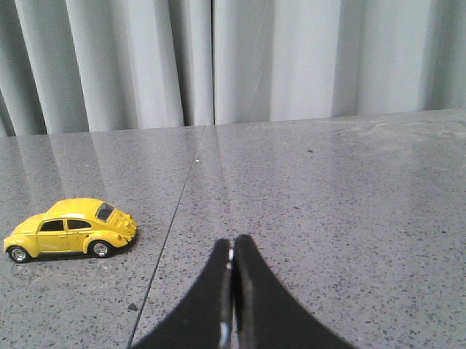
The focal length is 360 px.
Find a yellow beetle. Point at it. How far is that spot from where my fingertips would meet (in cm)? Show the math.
Where the fingertips would meet: at (239, 264), depth ≈ 11.7 cm
Yellow beetle: at (86, 225), depth ≈ 29.5 cm
Forward = object depth - fingertip depth = 29.5 - 11.7 = 17.8 cm
Right of the fingertips ≈ -12.1 cm
Down from the fingertips ≈ 1.7 cm
Distance = sqrt(forward^2 + right^2 + down^2) = sqrt(17.8^2 + (-12.1)^2 + 1.7^2) = 21.6 cm
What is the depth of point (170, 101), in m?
0.684
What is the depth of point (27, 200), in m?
0.421
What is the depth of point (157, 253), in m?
0.301
